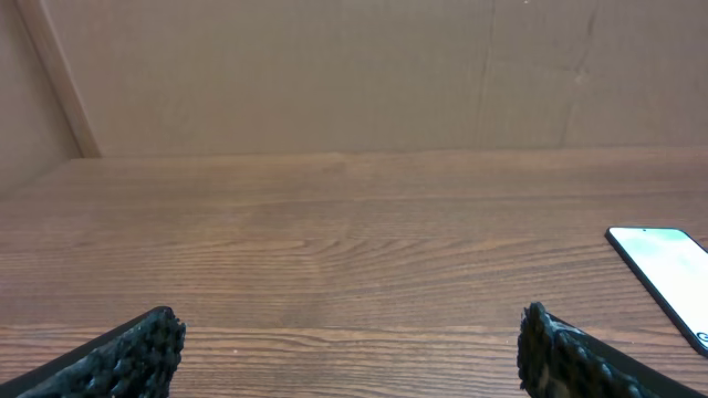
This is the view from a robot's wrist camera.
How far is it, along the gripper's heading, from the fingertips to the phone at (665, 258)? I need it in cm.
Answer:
~21.4 cm
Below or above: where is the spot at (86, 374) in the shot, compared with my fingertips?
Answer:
Below
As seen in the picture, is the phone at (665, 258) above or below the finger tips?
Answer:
Above
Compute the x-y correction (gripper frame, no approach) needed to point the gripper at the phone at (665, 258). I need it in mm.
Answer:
Right 300 mm / down 130 mm
